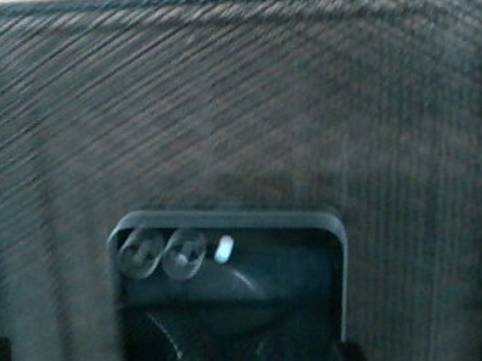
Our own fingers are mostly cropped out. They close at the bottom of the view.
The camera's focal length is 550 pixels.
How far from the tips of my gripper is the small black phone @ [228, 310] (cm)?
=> 7.0 cm, roughly.
